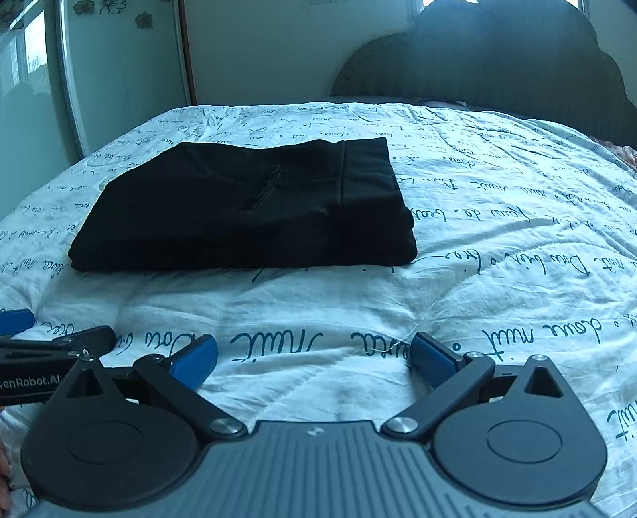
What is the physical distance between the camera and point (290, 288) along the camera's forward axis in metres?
0.181

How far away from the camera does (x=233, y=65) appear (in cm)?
123.7

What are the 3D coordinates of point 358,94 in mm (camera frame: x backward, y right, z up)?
(-1260, 189, 777)

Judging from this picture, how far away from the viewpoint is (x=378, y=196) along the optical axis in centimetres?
19.5

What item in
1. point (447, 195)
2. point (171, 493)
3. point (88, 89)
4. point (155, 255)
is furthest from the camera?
point (88, 89)

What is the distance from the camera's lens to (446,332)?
0.152 m

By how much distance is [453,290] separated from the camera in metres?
0.173

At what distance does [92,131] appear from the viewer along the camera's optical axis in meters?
0.767

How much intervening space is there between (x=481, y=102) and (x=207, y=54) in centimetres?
137.6

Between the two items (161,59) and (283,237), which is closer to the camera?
(283,237)

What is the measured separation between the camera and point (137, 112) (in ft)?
3.256

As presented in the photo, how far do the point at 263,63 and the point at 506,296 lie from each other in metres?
1.488

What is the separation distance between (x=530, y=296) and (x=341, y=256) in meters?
0.132

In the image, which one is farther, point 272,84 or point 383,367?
point 272,84

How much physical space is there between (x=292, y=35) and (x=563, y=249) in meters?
1.437

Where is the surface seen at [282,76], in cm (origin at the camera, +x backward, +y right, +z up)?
(-125.5, -17.0, 88.1)

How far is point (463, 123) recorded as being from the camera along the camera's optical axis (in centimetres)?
54.0

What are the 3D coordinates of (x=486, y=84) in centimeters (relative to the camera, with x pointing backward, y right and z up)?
(-109.3, 80.0, 83.9)

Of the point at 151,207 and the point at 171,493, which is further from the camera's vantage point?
the point at 151,207

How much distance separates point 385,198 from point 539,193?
0.229m

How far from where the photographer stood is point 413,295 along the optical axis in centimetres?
17.4

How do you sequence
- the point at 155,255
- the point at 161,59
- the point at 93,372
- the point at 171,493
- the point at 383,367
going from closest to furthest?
the point at 171,493 → the point at 93,372 → the point at 383,367 → the point at 155,255 → the point at 161,59

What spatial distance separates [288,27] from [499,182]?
133.1 centimetres
